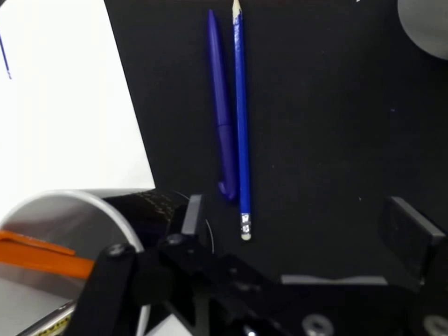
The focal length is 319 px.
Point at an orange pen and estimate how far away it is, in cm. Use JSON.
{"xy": [32, 254], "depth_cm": 15.6}
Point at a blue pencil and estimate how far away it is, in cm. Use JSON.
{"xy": [241, 121], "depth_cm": 22.6}
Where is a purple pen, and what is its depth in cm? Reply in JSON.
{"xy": [222, 107], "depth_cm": 22.7}
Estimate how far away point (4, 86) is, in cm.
27.8
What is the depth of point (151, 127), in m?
0.25
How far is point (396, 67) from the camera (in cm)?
21.0
